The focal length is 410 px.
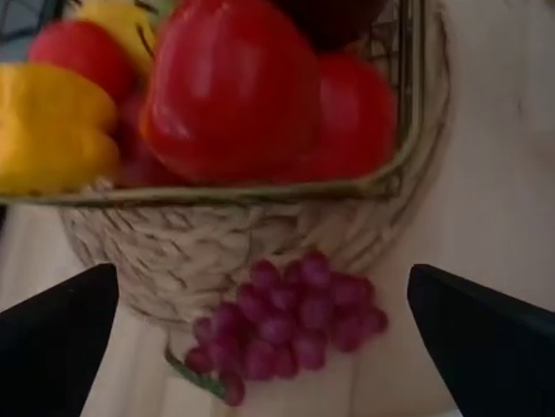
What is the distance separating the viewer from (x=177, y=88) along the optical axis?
0.159 metres

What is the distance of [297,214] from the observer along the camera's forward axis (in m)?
0.293

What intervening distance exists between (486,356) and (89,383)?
3.26 inches

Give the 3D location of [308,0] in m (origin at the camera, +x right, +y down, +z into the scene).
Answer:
(0.015, -0.101, 0.203)

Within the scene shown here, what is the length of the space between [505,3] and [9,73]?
0.313 m

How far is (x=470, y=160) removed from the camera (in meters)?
0.272

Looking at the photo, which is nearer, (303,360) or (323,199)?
(303,360)

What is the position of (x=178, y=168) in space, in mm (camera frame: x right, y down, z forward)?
(-43, -17, 176)

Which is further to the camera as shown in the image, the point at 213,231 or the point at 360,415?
the point at 213,231

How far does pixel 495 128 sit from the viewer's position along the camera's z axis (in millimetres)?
272

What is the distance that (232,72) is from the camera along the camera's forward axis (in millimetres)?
155

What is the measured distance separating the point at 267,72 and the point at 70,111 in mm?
129

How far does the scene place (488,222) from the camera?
0.258 metres

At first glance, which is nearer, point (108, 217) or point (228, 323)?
point (228, 323)

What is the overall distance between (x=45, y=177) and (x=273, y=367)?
16.4cm

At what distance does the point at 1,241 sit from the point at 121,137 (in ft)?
0.857

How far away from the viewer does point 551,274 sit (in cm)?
24.0

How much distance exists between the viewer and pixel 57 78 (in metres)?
0.218

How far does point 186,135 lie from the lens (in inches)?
6.43

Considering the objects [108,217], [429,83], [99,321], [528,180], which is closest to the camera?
[99,321]

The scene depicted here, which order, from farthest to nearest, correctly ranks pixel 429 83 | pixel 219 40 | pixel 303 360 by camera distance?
pixel 429 83 → pixel 303 360 → pixel 219 40

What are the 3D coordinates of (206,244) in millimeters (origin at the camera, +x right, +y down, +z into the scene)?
(-55, 27, 313)

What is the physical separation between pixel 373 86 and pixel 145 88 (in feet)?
0.566
